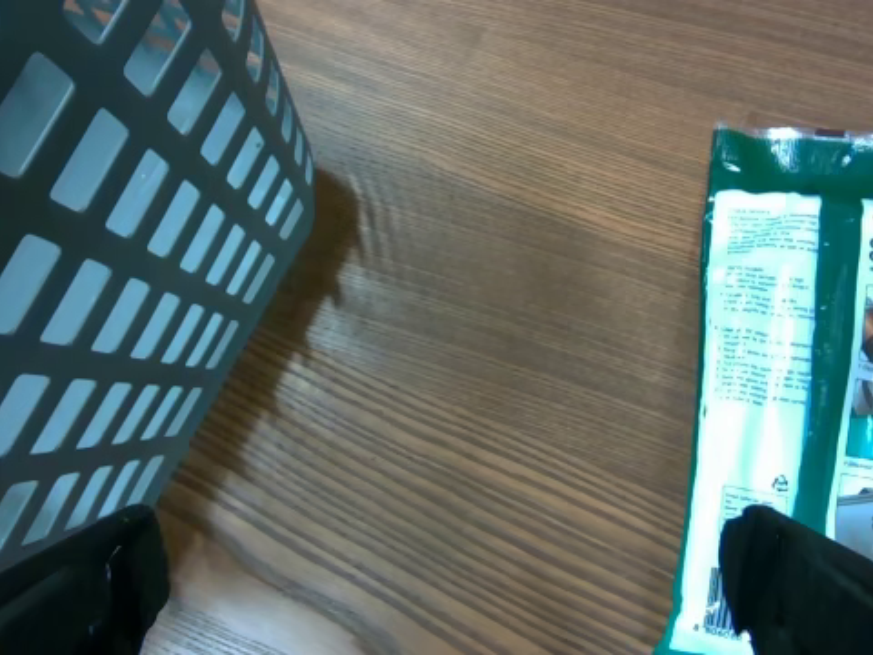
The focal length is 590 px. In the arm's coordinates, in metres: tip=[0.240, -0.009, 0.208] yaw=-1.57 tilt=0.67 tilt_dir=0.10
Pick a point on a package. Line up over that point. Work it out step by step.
Package: at (844, 228)
Where the gripper would land: (482, 481)
Error right in the image ~ 0.188 m
Error up in the image ~ 0.129 m
Image right, in the arm's axes = (cos(yaw), sin(yaw)) = (cos(-1.57), sin(-1.57)) = (0.001, -1.000)
Image up, in the arm's axes = (-sin(yaw), cos(yaw)) = (1.000, 0.001)
Move = error right * image right + error up * image up = 0.188 * (0.001, -1.000) + 0.129 * (1.000, 0.001) = (0.129, -0.188) m
Target = tip + move = (0.240, -0.009) + (0.129, -0.188) = (0.369, -0.197) m
Distance to move = sqrt(0.129**2 + (-0.188)**2) = 0.228 m
Lined up already (within 0.02 m)? 0.228 >= 0.02, so no
